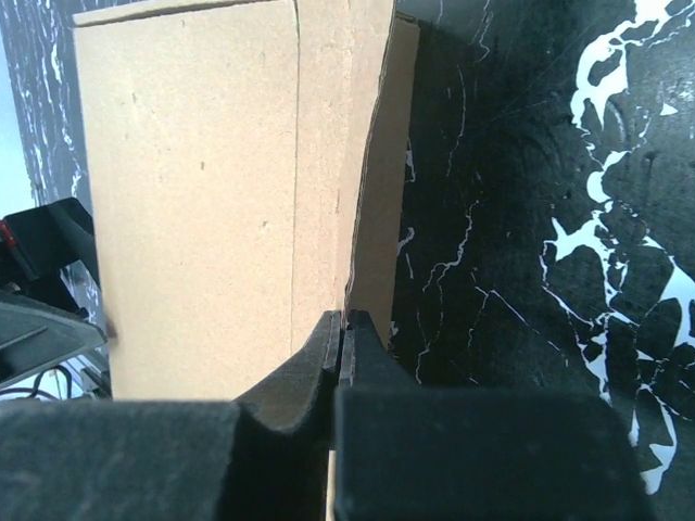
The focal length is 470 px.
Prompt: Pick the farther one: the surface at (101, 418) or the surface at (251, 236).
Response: the surface at (251, 236)

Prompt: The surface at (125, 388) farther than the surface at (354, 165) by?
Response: 6.4 inches

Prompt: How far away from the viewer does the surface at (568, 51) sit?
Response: 5.8 inches

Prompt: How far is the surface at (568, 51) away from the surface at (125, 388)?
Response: 12.6 inches

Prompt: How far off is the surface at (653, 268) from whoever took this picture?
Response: 5.5 inches

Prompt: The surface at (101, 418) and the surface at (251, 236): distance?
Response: 6.8 inches

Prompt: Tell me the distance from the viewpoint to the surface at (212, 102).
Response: 8.1 inches

